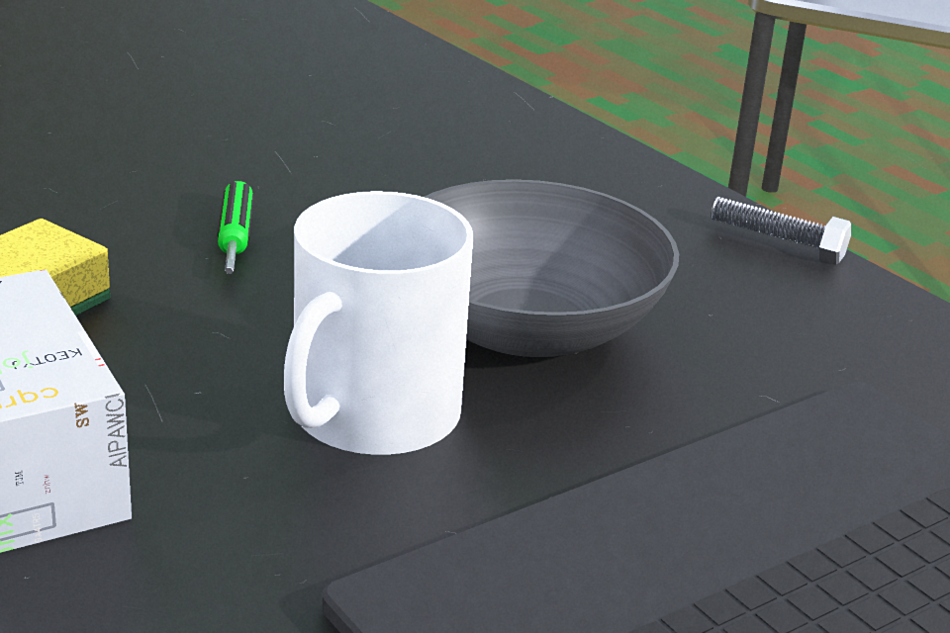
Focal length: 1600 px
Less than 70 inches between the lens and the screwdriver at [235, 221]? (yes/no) Yes.
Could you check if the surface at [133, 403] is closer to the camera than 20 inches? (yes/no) No.
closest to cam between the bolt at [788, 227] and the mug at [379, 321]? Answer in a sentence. I'd say the mug.
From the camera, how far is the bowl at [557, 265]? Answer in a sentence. It's 37.8 inches away.
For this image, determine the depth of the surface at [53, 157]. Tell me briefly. Maybe 42.3 inches.
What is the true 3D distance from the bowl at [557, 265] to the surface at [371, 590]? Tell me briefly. Looks like 12.6 inches.
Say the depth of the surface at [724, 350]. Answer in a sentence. It's about 35.8 inches away.
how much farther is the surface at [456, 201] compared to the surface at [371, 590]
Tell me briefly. by 10.2 inches
